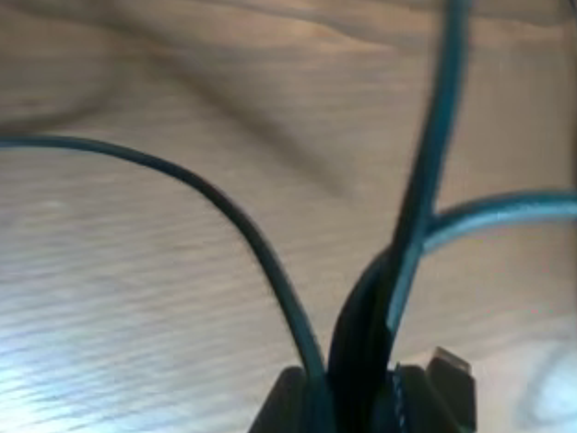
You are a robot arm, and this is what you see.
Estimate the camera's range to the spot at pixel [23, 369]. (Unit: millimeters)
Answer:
221 mm
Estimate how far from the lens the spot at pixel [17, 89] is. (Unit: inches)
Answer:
8.5 in
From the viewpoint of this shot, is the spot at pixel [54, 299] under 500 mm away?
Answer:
yep
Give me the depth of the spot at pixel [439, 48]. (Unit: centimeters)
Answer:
30.2 cm
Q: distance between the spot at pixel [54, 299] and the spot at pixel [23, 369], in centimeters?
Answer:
2.6 cm
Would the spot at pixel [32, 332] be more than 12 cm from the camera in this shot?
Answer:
yep
